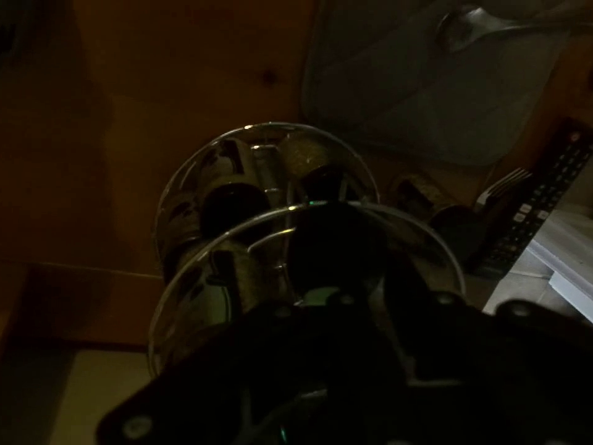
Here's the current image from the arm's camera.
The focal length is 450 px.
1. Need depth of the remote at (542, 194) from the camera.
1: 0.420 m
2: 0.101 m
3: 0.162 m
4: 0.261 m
1
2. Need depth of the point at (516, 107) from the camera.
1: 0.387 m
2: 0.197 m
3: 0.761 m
1
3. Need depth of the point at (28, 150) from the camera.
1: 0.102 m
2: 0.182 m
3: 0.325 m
3
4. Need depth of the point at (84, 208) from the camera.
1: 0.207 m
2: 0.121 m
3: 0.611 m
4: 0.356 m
4
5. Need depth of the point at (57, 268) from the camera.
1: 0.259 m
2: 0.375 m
2
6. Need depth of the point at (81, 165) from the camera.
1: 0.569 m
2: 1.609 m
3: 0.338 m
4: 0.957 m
3
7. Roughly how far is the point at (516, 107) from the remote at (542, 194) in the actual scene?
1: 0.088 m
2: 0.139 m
1
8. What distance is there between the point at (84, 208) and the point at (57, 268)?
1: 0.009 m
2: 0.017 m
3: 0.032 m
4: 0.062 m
4
